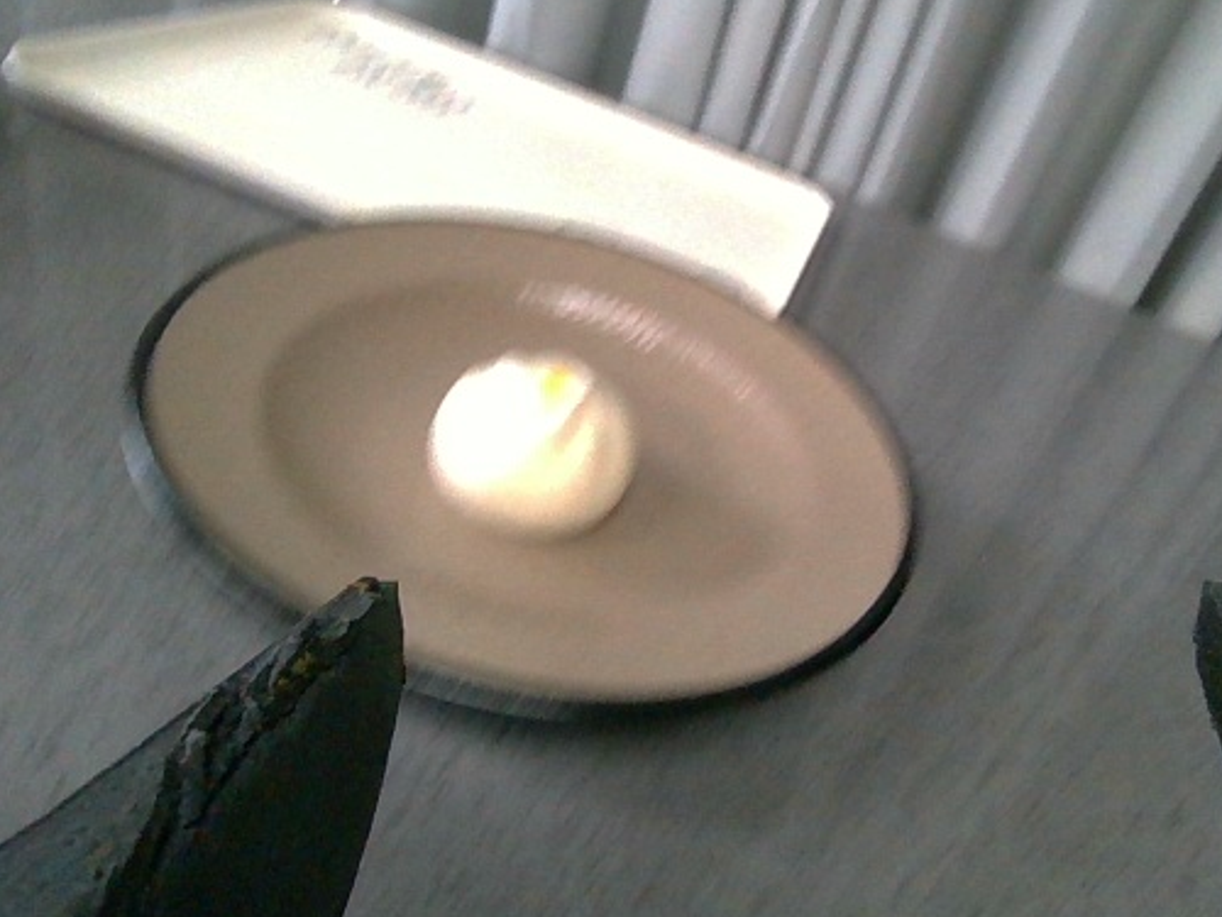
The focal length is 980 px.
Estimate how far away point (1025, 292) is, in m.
0.627
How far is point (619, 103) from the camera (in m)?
0.690
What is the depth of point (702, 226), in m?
0.546
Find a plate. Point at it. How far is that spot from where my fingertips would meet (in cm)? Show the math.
Where the fingertips would meet: at (778, 609), depth: about 10.0 cm
Plate: at (296, 372), depth: about 28.4 cm
Ahead = object depth - fingertip depth = 28.4 - 10.0 = 18.4 cm
Right of the fingertips: about -12.6 cm
Down from the fingertips: about -2.8 cm
Total distance = sqrt(ahead^2 + right^2 + down^2) = sqrt(18.4^2 + (-12.6)^2 + (-2.8)^2) = 22.5 cm
